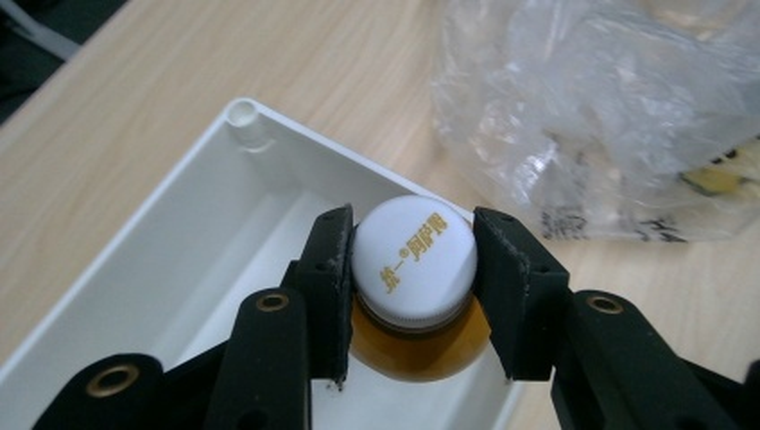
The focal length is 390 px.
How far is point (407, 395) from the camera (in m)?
0.231
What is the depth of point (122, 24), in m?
0.360
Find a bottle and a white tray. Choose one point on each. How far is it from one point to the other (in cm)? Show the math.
Bottle: pixel (418, 318), depth ≈ 8.6 cm
White tray: pixel (210, 240), depth ≈ 25.1 cm
Offset in the image plane ≈ 11.8 cm
Depth offset = 25.1 - 8.6 = 16.5 cm
Straight-line distance = √(offset in the image plane² + depth offset²) = √(11.8² + 16.5²) = 20.3 cm
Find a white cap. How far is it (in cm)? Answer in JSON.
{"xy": [414, 253], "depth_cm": 9.0}
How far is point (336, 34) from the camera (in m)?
0.337
